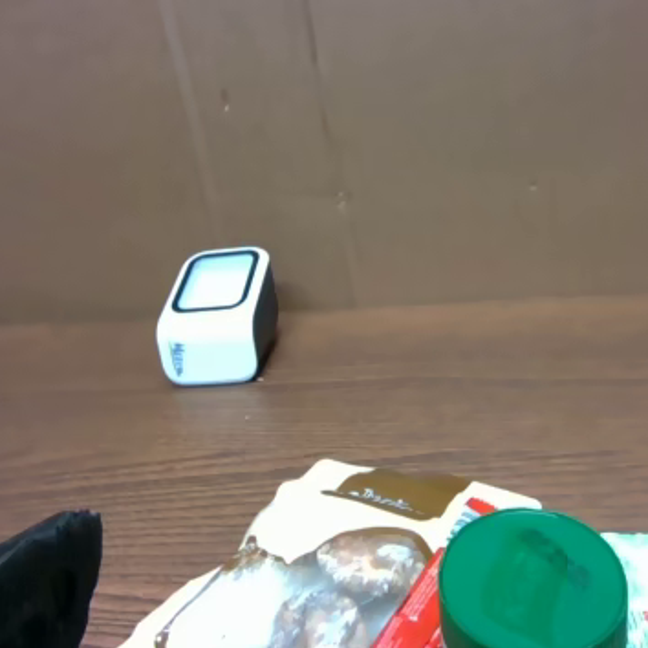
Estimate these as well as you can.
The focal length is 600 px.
How far should the end effector advance along its axis to be level with the green-lidded jar, in centimetres? Number only. 8.3
Lateral offset, tool tip to the green-lidded jar, in centimetres? Number only. Positive means right. 5.1
